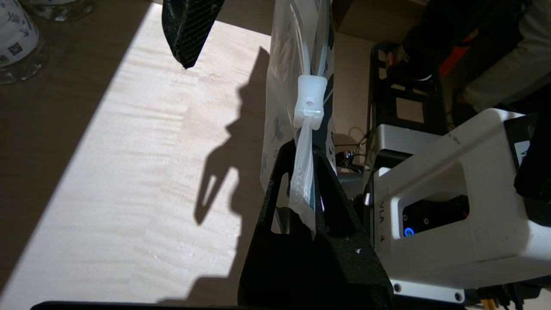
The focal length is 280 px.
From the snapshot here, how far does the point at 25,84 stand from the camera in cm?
25.5

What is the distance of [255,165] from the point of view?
0.275 metres

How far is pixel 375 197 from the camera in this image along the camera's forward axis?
0.469m

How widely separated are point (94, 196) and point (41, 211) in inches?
1.48

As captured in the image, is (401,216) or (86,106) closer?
(86,106)

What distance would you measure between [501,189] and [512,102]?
148.7 centimetres

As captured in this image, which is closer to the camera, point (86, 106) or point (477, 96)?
point (86, 106)

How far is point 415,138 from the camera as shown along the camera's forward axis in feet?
1.666

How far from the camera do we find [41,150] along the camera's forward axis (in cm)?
23.6

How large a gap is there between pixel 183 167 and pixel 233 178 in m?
0.047

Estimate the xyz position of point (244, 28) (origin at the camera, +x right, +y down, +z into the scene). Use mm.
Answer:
(-39, -159, 343)

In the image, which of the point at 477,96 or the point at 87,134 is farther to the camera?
the point at 477,96

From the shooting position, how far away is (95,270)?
0.691ft

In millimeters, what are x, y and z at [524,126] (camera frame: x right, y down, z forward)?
(210, -26, 236)

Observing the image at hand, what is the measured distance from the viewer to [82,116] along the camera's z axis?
25.5 cm

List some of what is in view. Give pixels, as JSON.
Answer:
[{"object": "white zip slider", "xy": [309, 100]}, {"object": "bag", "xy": [301, 172]}]

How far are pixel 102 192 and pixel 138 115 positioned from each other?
3.11 inches

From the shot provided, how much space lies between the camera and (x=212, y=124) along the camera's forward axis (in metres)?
0.282
